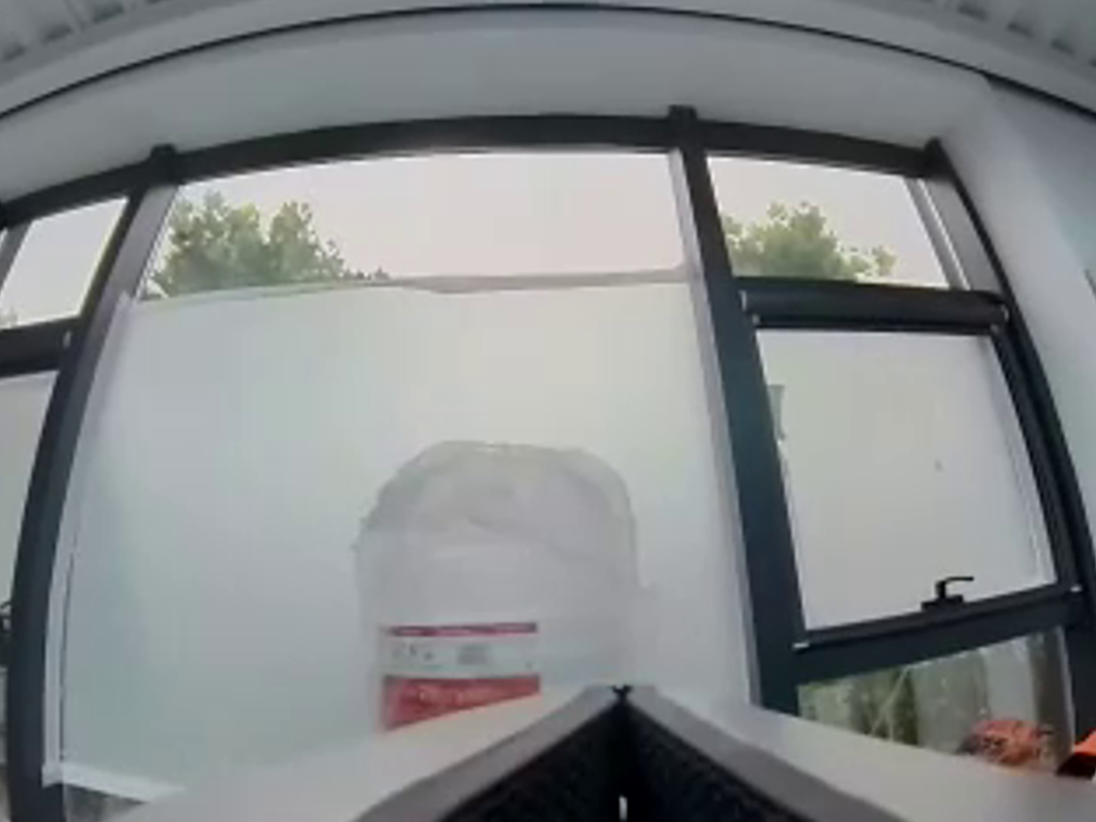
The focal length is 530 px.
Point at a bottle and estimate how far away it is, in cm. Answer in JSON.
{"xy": [495, 582], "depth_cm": 41.1}
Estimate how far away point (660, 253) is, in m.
1.333
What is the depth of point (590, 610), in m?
0.435
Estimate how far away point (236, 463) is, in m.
1.054
